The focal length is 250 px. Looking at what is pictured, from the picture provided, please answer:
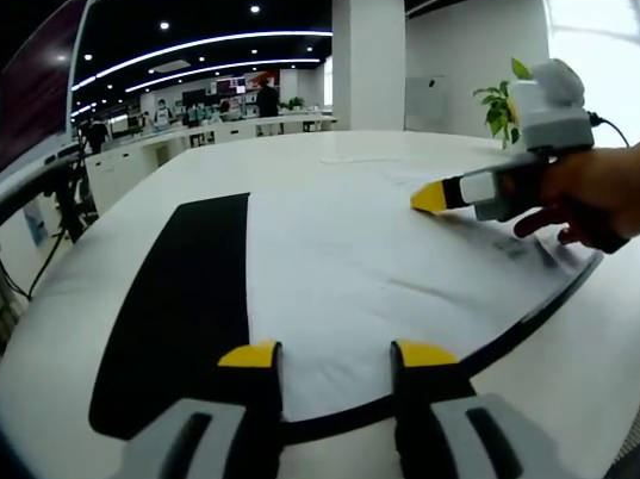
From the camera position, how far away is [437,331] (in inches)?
4.77

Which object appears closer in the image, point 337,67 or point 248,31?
point 337,67

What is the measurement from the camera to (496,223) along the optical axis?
21.6cm

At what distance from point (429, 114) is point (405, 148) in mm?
2932

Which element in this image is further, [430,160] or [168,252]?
[430,160]

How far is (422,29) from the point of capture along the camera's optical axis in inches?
99.53

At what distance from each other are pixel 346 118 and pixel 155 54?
4268 millimetres

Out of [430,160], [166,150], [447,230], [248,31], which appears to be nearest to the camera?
[447,230]

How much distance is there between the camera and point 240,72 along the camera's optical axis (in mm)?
5368

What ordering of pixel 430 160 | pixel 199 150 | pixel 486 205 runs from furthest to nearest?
pixel 199 150
pixel 430 160
pixel 486 205

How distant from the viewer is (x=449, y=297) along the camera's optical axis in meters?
0.141

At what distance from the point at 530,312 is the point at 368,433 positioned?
0.414 feet

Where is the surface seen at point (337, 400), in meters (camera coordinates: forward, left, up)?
(0.096, -0.007, -0.073)

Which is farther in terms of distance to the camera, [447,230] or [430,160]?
[430,160]

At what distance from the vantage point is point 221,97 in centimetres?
402.1

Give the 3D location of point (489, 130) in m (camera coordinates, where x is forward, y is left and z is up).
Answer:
(2.094, -1.836, 1.186)

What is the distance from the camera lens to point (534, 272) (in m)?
0.143

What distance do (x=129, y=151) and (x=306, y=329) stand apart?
2646 millimetres

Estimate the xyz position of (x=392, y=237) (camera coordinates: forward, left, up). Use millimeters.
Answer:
(210, -62, 1)

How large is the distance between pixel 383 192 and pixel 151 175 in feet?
1.933

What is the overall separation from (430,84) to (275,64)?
4710 mm

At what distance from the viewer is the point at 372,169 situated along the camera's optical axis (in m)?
0.433

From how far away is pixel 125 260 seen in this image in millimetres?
205
